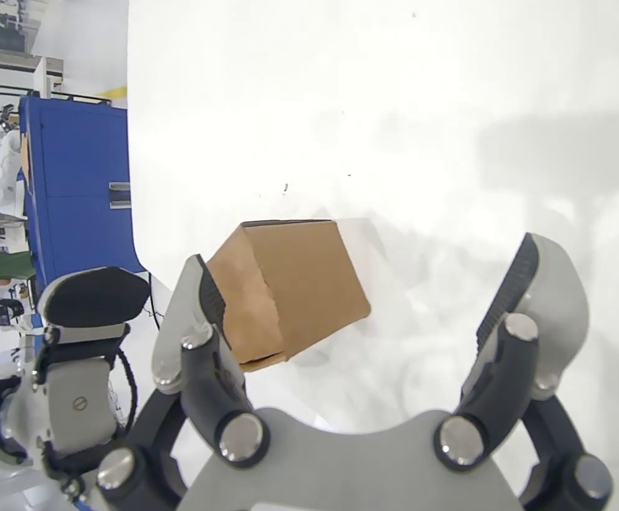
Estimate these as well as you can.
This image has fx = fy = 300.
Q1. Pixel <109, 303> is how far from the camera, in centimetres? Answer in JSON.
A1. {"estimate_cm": 20.7}

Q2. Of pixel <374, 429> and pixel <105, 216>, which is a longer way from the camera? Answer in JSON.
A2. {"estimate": "pixel <105, 216>"}

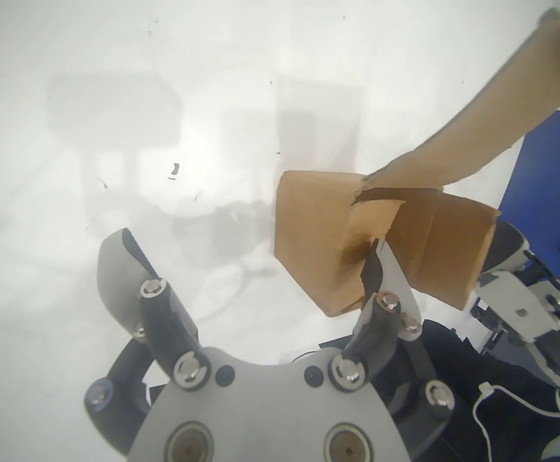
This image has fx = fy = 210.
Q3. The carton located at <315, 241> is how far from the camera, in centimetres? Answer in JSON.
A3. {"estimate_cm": 13.3}

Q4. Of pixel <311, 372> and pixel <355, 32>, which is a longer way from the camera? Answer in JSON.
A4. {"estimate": "pixel <355, 32>"}

